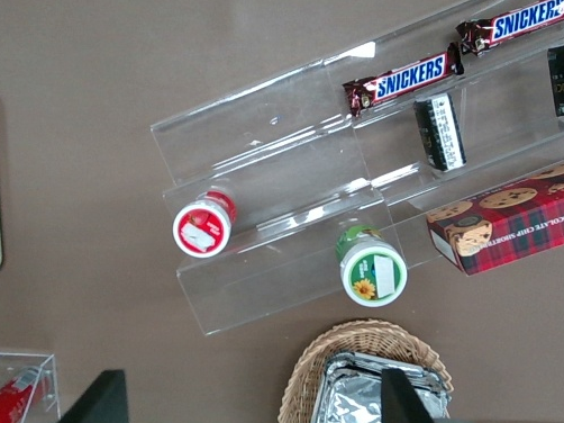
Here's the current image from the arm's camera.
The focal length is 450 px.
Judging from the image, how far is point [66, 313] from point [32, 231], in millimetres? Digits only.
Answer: 123
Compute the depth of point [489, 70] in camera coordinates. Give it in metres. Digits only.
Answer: 0.511
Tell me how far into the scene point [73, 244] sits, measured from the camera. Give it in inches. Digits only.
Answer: 23.7
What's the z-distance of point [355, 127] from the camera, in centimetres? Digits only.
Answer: 56.8
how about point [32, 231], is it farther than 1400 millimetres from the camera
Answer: no
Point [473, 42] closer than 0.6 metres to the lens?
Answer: yes
